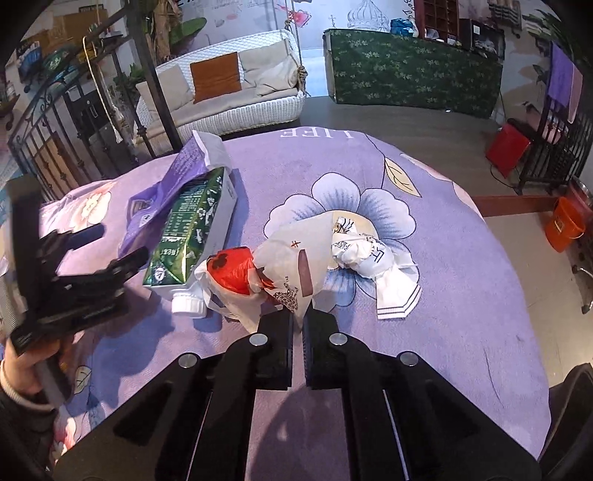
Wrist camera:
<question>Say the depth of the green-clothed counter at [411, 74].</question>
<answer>148.5 cm</answer>
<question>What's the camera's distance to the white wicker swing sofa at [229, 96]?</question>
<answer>124.0 cm</answer>
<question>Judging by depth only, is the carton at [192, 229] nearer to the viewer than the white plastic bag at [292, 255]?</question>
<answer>No</answer>
